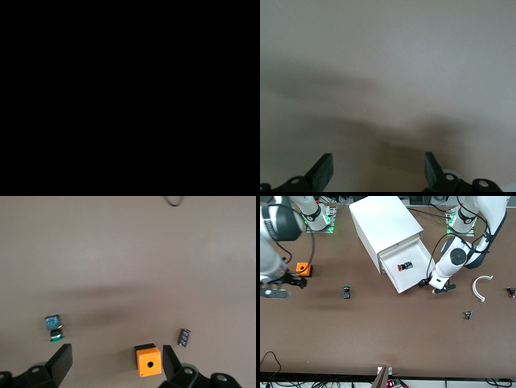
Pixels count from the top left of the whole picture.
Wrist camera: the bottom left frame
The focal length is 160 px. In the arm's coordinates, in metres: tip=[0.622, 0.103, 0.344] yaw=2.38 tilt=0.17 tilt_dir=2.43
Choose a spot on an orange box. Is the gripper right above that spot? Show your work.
Orange box: pixel (148, 360)
Spot straight below the gripper: (106, 299)
Offset right in the picture ≈ 0.127 m
Offset up in the picture ≈ -0.194 m
Picture right, in the arm's axes = (cos(yaw), sin(yaw)) = (cos(2.38), sin(2.38)) = (-0.724, 0.690)
Picture up, in the arm's axes = (-sin(yaw), cos(yaw)) = (-0.690, -0.724)
Move = offset right × picture right + offset up × picture up = 0.127 × (-0.724, 0.690) + (-0.194) × (-0.690, -0.724) = (0.042, 0.228) m
Target = tip + move = (0.622, 0.103) + (0.042, 0.228) = (0.664, 0.331) m
Distance to move = √(0.042² + 0.228²) = 0.232 m
Lined up (within 0.02 m)? 0.232 ≥ 0.02, so no
